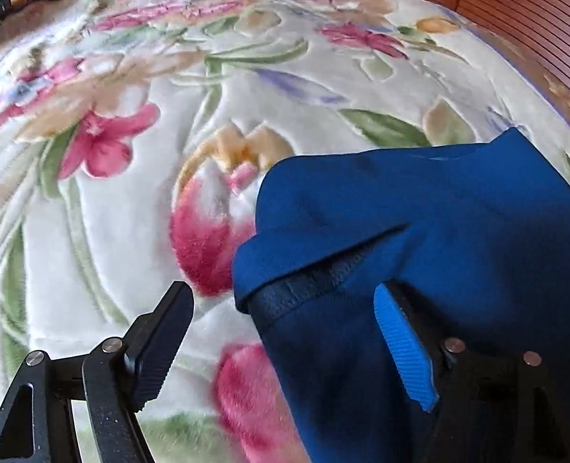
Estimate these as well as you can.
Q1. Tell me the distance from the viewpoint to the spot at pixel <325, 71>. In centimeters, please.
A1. The camera is 27.7 cm from the spot at pixel <325, 71>.

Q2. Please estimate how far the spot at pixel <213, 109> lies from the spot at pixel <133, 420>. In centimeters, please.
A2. ~23.0 cm

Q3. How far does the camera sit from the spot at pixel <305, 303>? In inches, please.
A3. Around 4.5 in.

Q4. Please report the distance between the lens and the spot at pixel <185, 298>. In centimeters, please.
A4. I'd say 9.9 cm.

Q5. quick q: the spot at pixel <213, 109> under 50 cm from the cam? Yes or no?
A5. Yes.

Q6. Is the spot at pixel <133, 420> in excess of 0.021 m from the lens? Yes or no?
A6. Yes.

